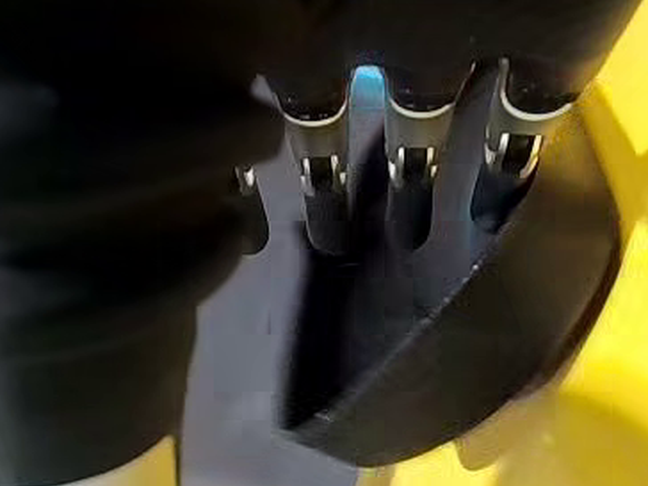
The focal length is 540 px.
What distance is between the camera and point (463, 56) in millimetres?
85

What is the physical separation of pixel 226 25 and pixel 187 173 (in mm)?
15

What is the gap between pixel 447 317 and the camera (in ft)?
0.58

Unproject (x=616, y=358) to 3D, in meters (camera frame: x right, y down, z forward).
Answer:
(0.099, 0.038, 0.170)

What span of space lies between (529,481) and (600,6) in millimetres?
182

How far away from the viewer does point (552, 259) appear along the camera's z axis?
18.0 cm

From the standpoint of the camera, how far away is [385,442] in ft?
0.67

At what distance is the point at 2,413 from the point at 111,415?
1.2cm

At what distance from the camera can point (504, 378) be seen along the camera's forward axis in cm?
19.1

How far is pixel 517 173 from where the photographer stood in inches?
5.57

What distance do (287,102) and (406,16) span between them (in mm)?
41

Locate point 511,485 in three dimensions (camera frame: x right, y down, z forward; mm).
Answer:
(81, 104, 213)

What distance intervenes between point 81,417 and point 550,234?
0.16 meters

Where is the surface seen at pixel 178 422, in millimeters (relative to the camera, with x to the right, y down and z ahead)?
(-24, 30, 88)

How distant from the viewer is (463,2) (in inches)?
2.81

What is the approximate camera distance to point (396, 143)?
0.462 ft

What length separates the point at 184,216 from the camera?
0.214 ft

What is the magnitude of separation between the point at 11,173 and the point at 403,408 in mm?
166
